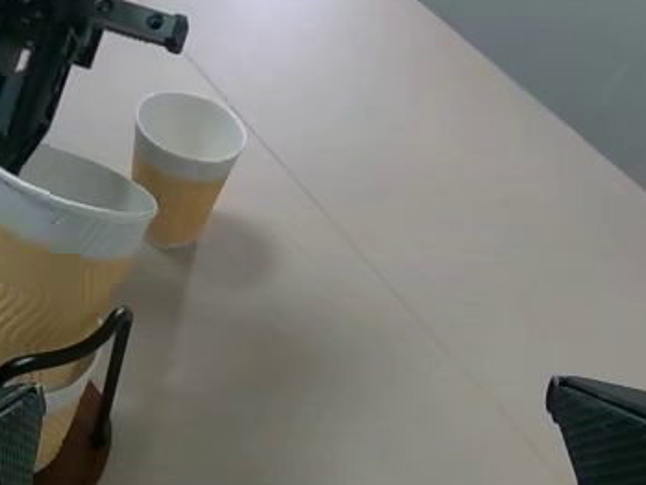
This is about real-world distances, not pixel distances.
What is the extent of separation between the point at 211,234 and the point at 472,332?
20.0 centimetres

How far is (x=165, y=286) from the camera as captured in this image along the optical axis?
17.98 inches

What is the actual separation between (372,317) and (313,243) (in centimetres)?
7.1

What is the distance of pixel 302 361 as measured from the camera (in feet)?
1.508

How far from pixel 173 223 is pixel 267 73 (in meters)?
0.248

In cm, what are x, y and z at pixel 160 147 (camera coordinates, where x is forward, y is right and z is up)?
(43.3, -9.6, 5.6)

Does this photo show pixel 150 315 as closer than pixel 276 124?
Yes

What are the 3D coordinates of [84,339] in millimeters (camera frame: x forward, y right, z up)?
(281, -95, -39)

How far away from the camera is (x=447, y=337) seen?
52.8 cm

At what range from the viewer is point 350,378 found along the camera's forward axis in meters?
0.467

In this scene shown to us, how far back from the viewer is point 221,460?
387mm

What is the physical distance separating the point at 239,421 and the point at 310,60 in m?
0.415

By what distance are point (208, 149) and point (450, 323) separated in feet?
0.697

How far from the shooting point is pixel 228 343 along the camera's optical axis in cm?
44.6

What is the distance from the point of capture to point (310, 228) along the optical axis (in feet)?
1.807

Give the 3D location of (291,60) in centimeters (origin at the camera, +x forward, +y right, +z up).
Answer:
(70.6, -3.1, 16.9)

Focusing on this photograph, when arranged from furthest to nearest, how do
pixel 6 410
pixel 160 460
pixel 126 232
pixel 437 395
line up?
pixel 437 395 → pixel 160 460 → pixel 126 232 → pixel 6 410

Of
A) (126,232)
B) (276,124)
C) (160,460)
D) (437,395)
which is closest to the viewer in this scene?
(126,232)

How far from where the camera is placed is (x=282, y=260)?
517 millimetres

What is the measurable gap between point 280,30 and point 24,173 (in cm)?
49.3

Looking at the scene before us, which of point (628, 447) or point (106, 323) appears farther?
point (106, 323)

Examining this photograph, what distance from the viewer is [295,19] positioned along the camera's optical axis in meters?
0.770

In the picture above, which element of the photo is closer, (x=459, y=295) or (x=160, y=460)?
(x=160, y=460)
